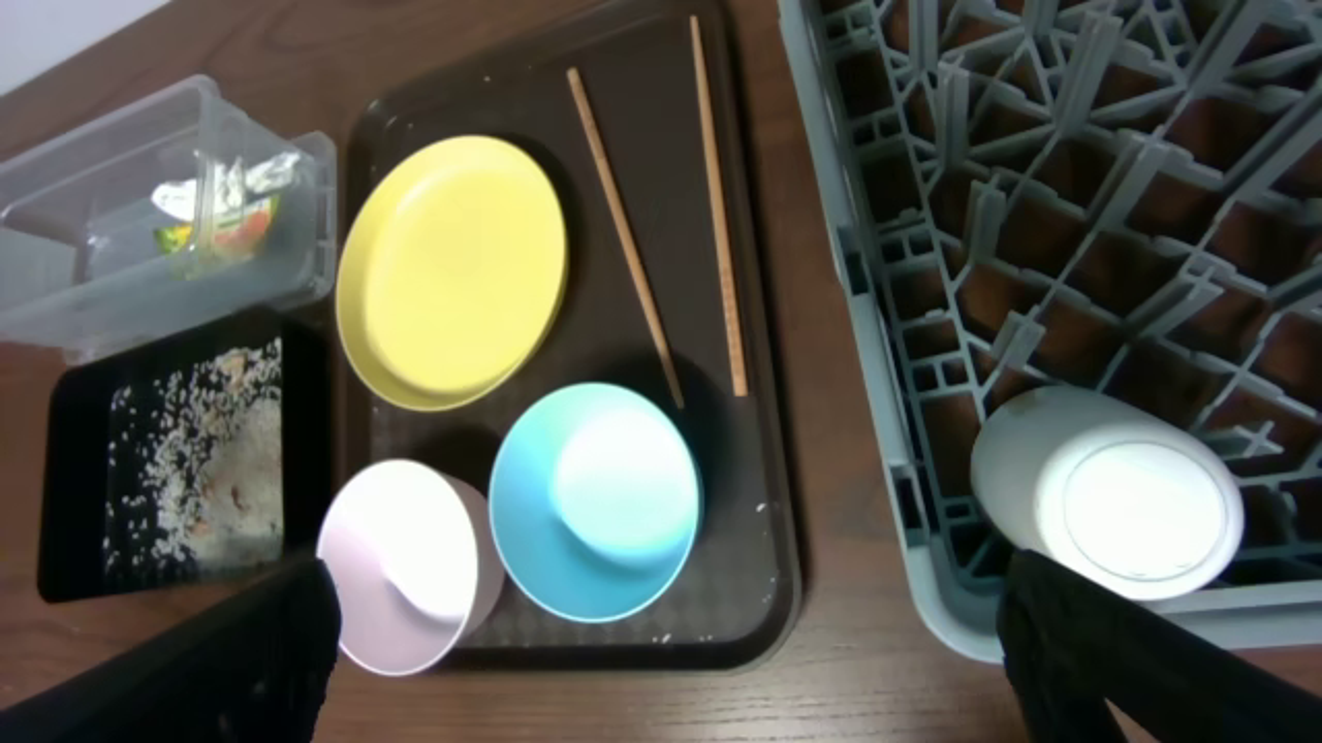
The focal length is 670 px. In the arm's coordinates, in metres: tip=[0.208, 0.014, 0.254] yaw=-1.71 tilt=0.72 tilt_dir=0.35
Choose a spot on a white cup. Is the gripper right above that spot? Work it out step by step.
White cup: at (1108, 494)
Going straight down, the gripper lands at: (859, 532)
Offset right in the picture ≈ 0.087 m
Offset up in the picture ≈ 0.017 m
Picture right, in the arm's axes = (cos(yaw), sin(yaw)) = (cos(-1.71), sin(-1.71)) = (-0.139, -0.990)
Picture up, in the arm's axes = (-sin(yaw), cos(yaw)) = (0.990, -0.139)
Move = offset right * picture right + offset up * picture up = 0.087 * (-0.139, -0.990) + 0.017 * (0.990, -0.139) = (0.005, -0.088) m
Target = tip + move = (0.208, 0.014) + (0.005, -0.088) = (0.213, -0.074) m
Length of the move = sqrt(0.005^2 + (-0.088)^2) = 0.088 m
Lined up (within 0.02 m)? 0.088 >= 0.02, so no
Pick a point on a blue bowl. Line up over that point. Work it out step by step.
Blue bowl: at (593, 492)
Going straight down, the gripper lands at: (859, 532)
Offset right in the picture ≈ -0.144 m
Offset up in the picture ≈ 0.019 m
Picture right, in the arm's axes = (cos(yaw), sin(yaw)) = (cos(-1.71), sin(-1.71)) = (-0.139, -0.990)
Picture up, in the arm's axes = (-sin(yaw), cos(yaw)) = (0.990, -0.139)
Move = offset right * picture right + offset up * picture up = -0.144 * (-0.139, -0.990) + 0.019 * (0.990, -0.139) = (0.039, 0.140) m
Target = tip + move = (0.208, 0.014) + (0.039, 0.140) = (0.247, 0.154) m
Length of the move = sqrt(0.039^2 + 0.140^2) = 0.145 m
Already lined up (within 0.02 m)? 0.145 >= 0.02, so no
